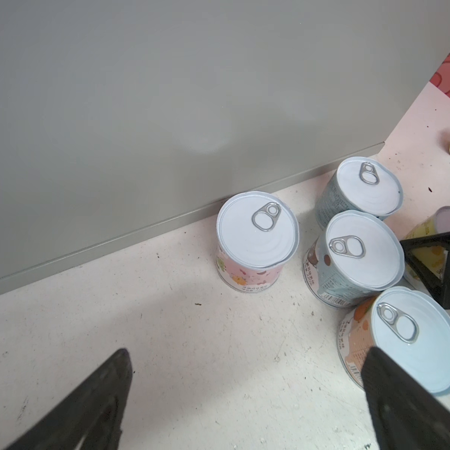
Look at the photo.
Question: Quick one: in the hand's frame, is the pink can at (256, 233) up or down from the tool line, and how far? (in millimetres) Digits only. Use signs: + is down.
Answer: 21

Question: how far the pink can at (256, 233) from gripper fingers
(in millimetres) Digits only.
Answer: 135

